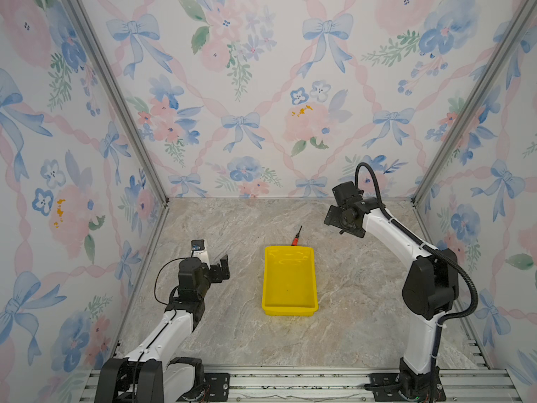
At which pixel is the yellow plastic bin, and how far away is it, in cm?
(289, 285), 95.5 cm
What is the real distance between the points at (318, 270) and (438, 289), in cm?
49.0
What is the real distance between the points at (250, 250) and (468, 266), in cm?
79.0
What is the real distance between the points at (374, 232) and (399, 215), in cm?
60.4
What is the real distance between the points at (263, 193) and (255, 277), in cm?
43.4
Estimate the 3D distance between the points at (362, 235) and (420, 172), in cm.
51.1
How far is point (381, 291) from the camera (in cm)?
94.4
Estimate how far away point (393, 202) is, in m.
1.215
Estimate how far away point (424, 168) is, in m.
1.127
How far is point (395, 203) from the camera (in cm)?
121.5
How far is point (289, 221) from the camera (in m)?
1.147
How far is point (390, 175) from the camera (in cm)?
115.7
